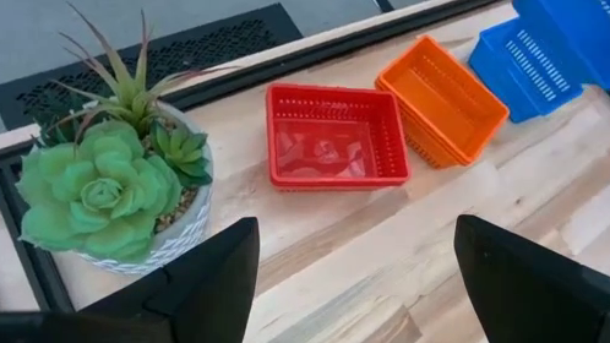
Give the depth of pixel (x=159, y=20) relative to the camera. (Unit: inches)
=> 58.5 inches
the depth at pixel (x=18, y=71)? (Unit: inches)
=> 50.5 inches
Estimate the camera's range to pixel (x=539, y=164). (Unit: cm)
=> 58.3 centimetres
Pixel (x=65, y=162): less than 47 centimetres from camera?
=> yes
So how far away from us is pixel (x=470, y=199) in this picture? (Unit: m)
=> 0.527 metres
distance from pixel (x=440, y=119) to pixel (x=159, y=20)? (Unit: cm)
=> 128.4 centimetres
